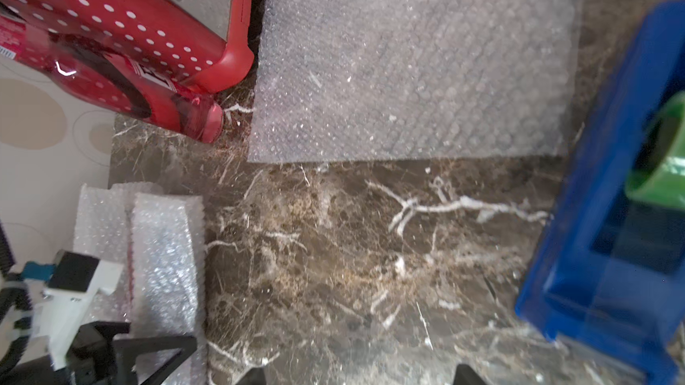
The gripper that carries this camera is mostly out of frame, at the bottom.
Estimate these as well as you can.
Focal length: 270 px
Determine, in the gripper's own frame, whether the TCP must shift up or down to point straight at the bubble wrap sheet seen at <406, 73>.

The gripper should go up.

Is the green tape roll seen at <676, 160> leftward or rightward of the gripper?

Right for the green tape roll seen at <676, 160>.

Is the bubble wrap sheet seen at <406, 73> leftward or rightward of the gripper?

Right for the bubble wrap sheet seen at <406, 73>.

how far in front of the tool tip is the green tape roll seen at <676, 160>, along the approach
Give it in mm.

38 millimeters in the pointing direction.

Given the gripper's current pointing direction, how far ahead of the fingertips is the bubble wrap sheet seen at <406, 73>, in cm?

Close to 20.3 centimeters.

